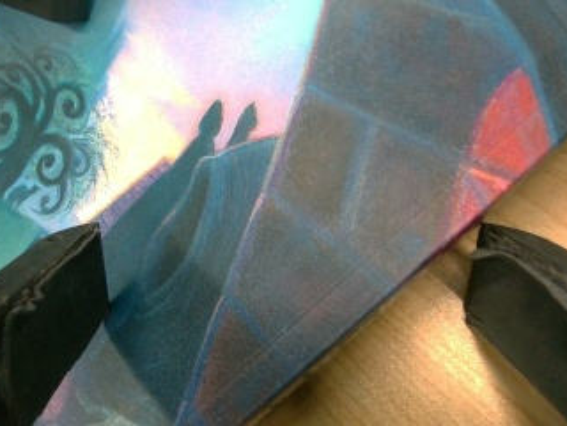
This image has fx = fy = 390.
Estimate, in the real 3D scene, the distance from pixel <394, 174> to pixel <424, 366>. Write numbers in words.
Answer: five centimetres
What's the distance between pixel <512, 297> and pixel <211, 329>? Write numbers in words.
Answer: six centimetres
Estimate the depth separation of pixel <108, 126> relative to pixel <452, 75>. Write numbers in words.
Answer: four centimetres
